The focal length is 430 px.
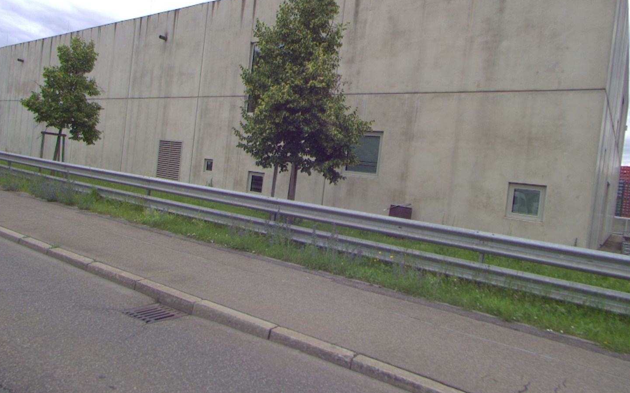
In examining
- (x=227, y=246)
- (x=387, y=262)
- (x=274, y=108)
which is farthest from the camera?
(x=274, y=108)

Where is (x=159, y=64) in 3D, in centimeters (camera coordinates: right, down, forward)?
(-685, -559, 1869)

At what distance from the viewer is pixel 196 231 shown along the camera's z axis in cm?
846

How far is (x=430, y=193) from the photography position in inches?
446

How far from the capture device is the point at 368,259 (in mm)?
7379

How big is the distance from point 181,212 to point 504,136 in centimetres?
778

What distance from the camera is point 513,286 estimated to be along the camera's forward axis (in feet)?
20.2

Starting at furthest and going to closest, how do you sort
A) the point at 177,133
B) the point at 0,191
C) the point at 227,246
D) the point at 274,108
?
1. the point at 177,133
2. the point at 0,191
3. the point at 274,108
4. the point at 227,246

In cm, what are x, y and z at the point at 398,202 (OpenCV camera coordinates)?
(229, 16, 1185)

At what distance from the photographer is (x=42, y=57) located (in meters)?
25.8

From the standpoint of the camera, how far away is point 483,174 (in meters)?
10.6

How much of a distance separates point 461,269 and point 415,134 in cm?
567

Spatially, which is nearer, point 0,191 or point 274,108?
point 274,108

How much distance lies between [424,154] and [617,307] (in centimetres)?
648

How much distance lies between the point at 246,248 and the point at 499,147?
6.62 m

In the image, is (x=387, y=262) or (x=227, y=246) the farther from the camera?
(x=227, y=246)

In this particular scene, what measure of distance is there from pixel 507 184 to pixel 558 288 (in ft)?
15.5

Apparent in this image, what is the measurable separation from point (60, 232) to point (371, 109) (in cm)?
838

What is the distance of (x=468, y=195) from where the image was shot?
10.8 metres

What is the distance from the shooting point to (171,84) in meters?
18.1

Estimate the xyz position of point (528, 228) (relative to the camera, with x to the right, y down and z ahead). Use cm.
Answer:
(491, 70, 998)

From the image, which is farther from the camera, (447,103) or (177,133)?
(177,133)

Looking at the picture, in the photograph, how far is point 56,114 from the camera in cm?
1542
